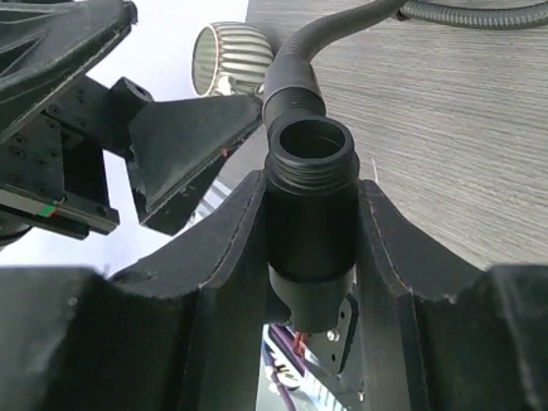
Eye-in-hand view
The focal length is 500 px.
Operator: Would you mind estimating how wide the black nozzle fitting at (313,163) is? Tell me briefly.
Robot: Around 0.019 meters, I'd say.
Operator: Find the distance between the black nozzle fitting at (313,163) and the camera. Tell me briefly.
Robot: The black nozzle fitting at (313,163) sits about 0.114 meters away.
